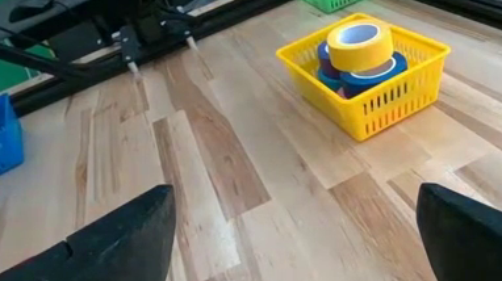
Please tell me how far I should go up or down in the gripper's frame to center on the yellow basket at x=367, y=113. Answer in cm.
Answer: down 6.3
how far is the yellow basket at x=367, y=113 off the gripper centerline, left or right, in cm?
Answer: right 8.1
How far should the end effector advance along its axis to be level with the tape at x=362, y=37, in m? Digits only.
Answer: 0.321
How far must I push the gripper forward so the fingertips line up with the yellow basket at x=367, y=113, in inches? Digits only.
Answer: 10.1
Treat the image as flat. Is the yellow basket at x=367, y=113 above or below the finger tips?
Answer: above
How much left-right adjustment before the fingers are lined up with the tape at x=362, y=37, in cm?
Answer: right 8.6
